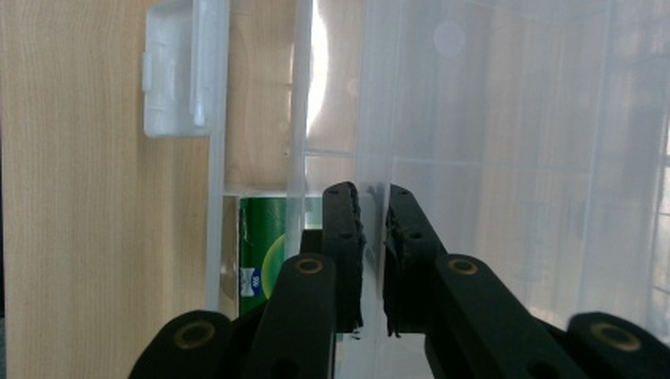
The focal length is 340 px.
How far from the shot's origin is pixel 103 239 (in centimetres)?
21.7

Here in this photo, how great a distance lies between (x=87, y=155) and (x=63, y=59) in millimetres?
58

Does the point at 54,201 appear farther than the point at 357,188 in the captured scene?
Yes

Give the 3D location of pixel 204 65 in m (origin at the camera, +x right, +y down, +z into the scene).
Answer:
(-0.054, -0.052, 0.143)

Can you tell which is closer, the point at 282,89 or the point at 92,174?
the point at 92,174

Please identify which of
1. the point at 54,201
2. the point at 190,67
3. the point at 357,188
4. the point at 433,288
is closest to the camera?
the point at 433,288

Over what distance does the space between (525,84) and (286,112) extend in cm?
16.6

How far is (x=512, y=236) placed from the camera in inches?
9.26

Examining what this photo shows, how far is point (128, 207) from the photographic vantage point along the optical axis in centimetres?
22.1

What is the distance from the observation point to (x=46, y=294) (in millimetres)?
209

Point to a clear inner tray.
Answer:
[506, 158]

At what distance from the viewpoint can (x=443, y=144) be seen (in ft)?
0.697

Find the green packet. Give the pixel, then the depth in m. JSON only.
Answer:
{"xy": [261, 253], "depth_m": 0.168}

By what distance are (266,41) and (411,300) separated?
0.218 metres

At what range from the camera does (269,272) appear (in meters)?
0.168

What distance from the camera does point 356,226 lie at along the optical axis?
0.087 metres

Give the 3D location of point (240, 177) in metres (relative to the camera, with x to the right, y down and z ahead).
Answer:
(-0.065, -0.009, 0.241)

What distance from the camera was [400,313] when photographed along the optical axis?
0.265 ft

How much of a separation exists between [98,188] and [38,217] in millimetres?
36
